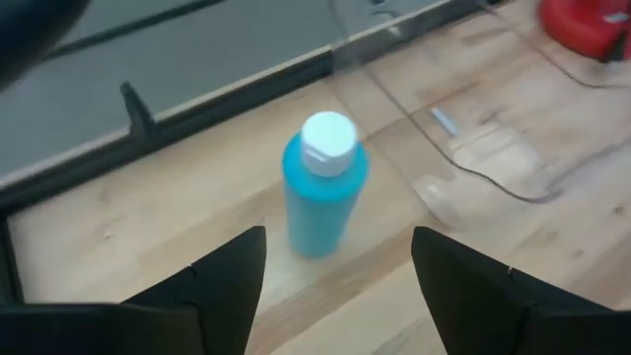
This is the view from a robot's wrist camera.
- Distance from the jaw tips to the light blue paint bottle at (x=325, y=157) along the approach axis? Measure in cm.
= 5.3
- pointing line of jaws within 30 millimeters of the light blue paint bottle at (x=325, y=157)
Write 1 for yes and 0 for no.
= 1
